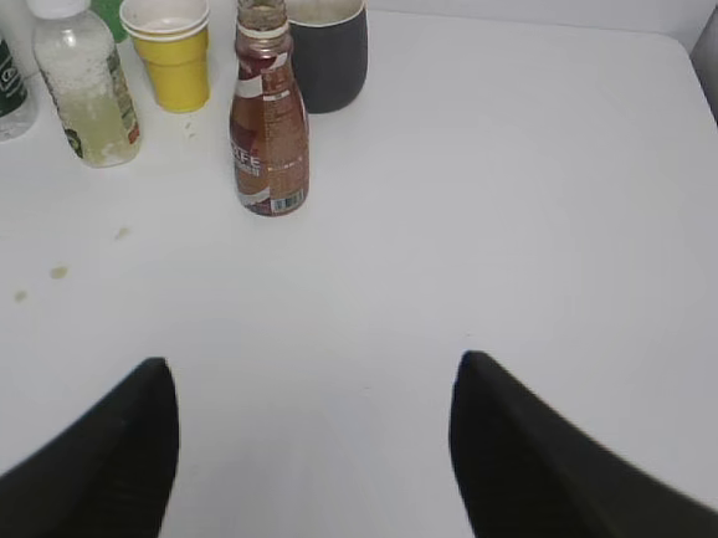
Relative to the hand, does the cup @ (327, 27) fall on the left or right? right
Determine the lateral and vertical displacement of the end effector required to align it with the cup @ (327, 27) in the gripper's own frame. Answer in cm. 1.6 cm right / 5.2 cm up
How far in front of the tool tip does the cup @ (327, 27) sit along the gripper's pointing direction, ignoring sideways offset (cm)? about 41.5 cm
